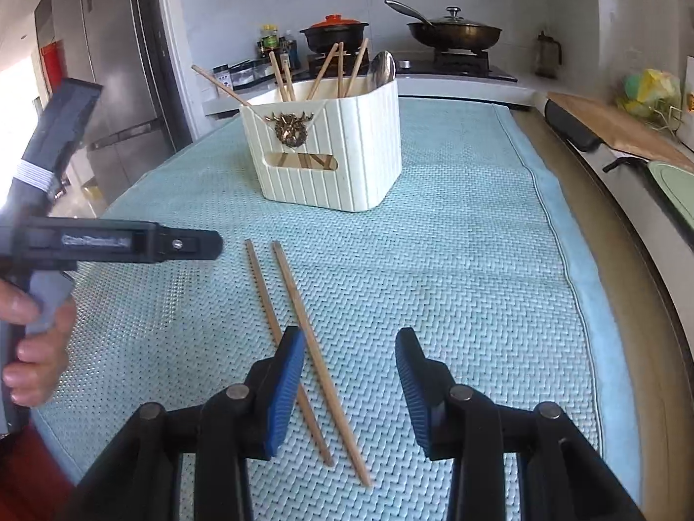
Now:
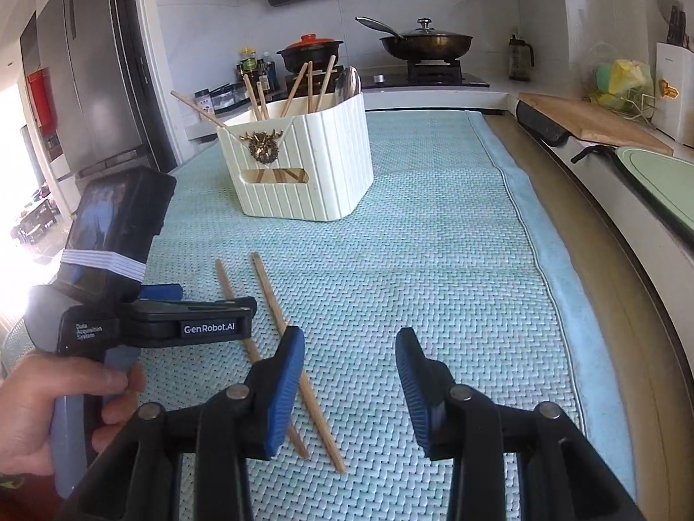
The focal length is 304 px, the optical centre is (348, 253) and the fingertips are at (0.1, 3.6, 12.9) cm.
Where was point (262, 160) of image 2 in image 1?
[288, 143]
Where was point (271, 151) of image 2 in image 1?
[299, 134]
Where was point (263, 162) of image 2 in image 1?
[289, 146]
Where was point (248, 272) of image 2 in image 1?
[269, 262]
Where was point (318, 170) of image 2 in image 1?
[349, 157]
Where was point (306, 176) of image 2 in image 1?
[333, 163]
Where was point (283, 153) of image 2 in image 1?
[312, 137]
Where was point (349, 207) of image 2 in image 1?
[377, 198]
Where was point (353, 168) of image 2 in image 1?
[383, 157]
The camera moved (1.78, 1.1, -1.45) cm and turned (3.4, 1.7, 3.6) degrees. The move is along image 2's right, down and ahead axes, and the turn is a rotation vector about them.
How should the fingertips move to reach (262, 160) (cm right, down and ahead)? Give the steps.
In image 1: (288, 143)
Lens distortion: too large to triangulate
Depth ~ 31.0 cm
Right of the camera ~ -9.3 cm
Down from the camera ~ -10.1 cm
From the fingertips = (right, down, depth) - fingertips = (-9.3, -10.1, 31.0) - (0.1, 3.6, 12.9) = (-9.4, -13.7, 18.1) cm
Between the fingers? no
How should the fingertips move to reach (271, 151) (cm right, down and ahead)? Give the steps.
In image 1: (299, 134)
Lens distortion: too large to triangulate
Depth ~ 30.1 cm
Right of the camera ~ -8.1 cm
Down from the camera ~ -10.8 cm
From the fingertips = (right, down, depth) - fingertips = (-8.1, -10.8, 30.1) - (0.1, 3.6, 12.9) = (-8.2, -14.4, 17.2) cm
Between the fingers? no
